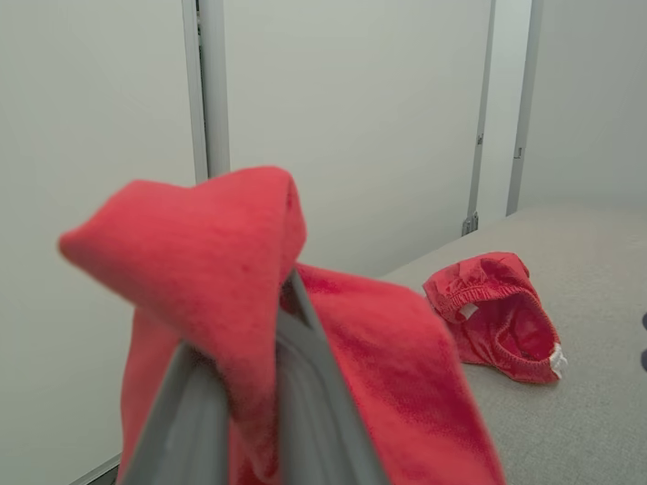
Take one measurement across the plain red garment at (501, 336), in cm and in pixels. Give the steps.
Actual size ~ 13.4 cm
Edges: (466, 260), (522, 381)
Apparent size = sqrt((522 - 466)**2 + (381 - 260)**2) = 133 px
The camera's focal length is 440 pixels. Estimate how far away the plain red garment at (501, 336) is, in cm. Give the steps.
Distance = focal length * actual size / apparent size = 440 * 13.4 / 133 = 44.3 cm
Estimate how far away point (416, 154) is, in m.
1.222
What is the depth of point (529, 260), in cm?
74.1
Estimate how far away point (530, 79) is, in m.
1.267
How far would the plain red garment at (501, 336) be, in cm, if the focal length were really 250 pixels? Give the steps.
Distance = focal length * actual size / apparent size = 250 * 13.4 / 133 = 25.2 cm
